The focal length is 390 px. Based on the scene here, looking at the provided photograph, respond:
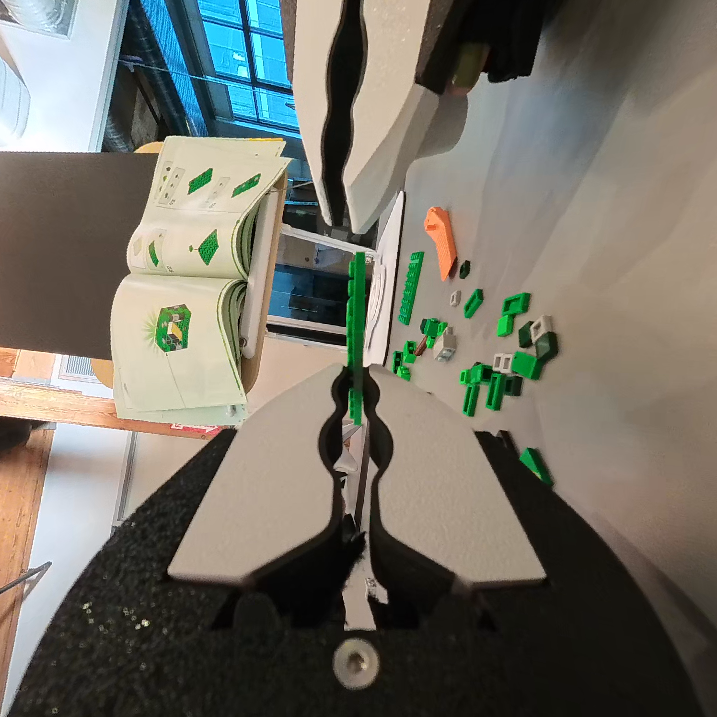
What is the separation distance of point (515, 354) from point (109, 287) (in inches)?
21.44

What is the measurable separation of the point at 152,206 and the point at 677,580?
61.3 cm

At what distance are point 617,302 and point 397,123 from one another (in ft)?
0.31

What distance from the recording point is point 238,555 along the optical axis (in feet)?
0.21

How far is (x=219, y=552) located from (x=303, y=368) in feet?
12.93

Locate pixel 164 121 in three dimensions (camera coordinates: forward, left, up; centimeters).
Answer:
(509.2, 242.8, 291.7)

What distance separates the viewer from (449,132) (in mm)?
172

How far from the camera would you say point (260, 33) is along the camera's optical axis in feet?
16.07

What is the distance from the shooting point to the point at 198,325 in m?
0.43

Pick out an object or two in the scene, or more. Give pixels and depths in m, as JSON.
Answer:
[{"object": "grey table", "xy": [639, 283], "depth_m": 0.108}, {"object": "flat green plate", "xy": [355, 328], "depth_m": 0.115}, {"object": "open instruction booklet", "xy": [180, 293], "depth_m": 0.449}, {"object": "orange brick separator", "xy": [440, 244], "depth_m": 0.280}, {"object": "long green plate", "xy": [410, 288], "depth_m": 0.358}]

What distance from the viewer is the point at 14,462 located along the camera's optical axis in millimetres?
3310

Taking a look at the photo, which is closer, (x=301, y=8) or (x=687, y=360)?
(x=687, y=360)

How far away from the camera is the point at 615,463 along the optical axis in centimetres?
10.2

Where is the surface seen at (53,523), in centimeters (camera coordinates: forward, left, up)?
(336.6, 279.9, -153.0)

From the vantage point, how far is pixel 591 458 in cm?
11.1

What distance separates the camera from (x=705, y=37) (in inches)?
4.11

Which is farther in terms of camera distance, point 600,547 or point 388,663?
point 600,547

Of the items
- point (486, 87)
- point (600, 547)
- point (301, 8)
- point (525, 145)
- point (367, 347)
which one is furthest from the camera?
point (367, 347)
